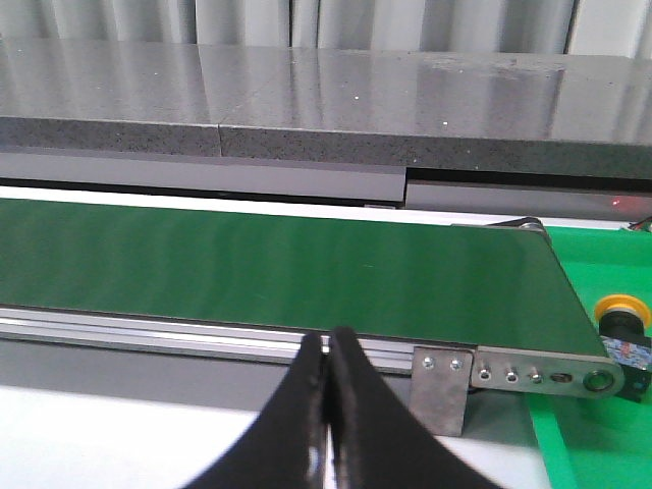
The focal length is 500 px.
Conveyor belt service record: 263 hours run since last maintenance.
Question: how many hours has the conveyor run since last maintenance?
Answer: 263 hours

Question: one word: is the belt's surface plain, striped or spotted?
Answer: Plain

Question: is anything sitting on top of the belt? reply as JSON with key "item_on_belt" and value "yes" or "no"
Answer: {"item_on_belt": "no"}

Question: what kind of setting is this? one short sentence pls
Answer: It looks like an industrial workspace with a green conveyor belt in a metal frame.

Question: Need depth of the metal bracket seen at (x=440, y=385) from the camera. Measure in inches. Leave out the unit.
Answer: 11.8

